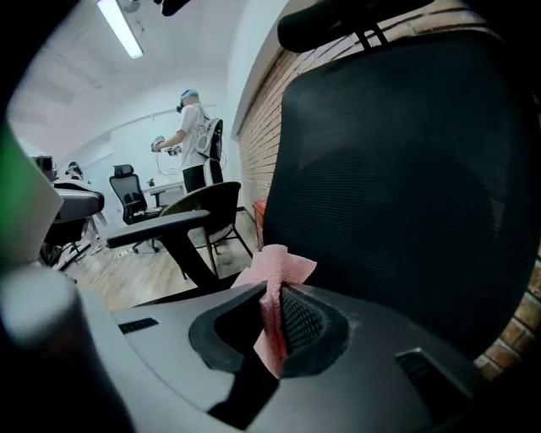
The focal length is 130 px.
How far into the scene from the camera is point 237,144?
2.117 m

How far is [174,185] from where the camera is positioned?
63.55 inches

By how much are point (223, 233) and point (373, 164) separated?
0.750 m

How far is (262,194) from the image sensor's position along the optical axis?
1.234m

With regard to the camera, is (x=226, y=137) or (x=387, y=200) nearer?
(x=387, y=200)

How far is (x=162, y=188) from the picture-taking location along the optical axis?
150.1 cm

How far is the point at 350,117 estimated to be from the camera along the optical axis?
0.147 m

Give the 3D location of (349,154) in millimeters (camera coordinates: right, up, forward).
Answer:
(110, 90, 154)

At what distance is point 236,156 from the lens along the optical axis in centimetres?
220.8

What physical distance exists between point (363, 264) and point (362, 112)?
21.4cm

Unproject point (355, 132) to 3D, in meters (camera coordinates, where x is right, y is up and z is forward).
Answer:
(0.120, 0.122, 0.143)

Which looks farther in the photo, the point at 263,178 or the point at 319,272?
the point at 263,178

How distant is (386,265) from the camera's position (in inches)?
4.34

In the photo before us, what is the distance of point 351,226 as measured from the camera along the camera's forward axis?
0.153 metres

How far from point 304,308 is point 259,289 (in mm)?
40

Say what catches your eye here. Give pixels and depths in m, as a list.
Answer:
- pink cloth [272, 287]: 0.102 m

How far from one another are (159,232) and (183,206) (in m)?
0.330

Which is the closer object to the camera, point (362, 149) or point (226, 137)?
point (362, 149)
